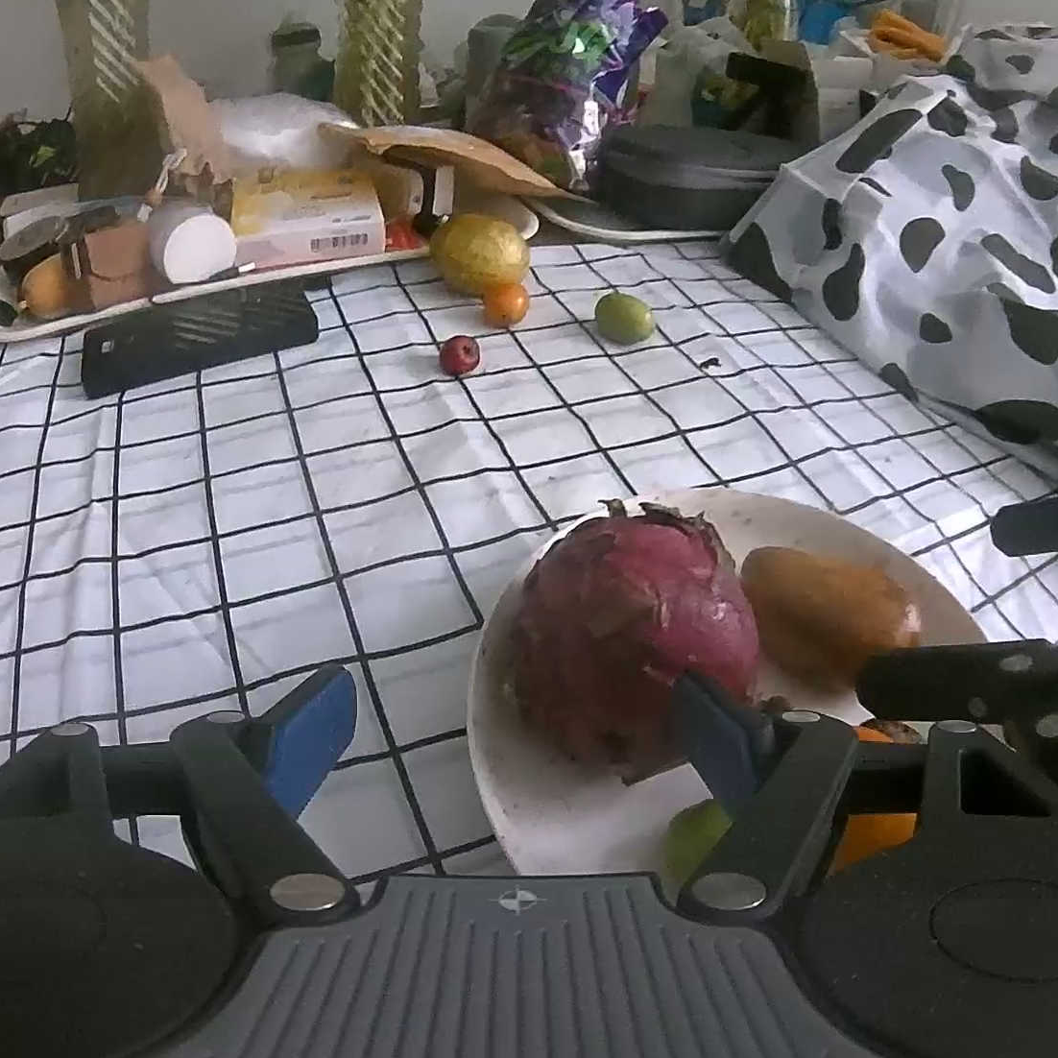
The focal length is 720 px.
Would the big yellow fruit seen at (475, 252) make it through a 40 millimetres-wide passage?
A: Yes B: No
B
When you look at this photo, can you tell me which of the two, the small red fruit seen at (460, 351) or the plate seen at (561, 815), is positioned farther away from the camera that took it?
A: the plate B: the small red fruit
B
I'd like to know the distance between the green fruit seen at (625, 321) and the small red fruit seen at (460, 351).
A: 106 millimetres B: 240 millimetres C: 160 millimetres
A
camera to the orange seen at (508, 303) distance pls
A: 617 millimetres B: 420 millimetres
B
